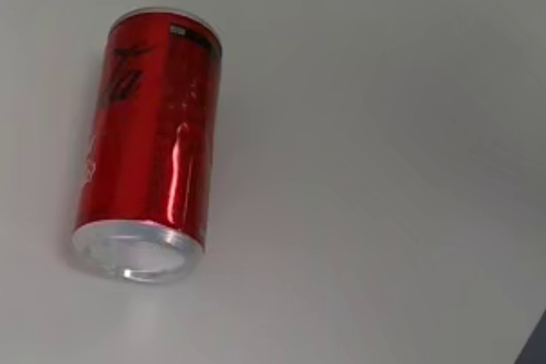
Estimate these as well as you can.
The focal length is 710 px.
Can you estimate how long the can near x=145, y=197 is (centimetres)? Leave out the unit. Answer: 11
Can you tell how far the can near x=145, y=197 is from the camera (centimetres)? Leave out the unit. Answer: 26
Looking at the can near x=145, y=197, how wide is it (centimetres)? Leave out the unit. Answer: 5
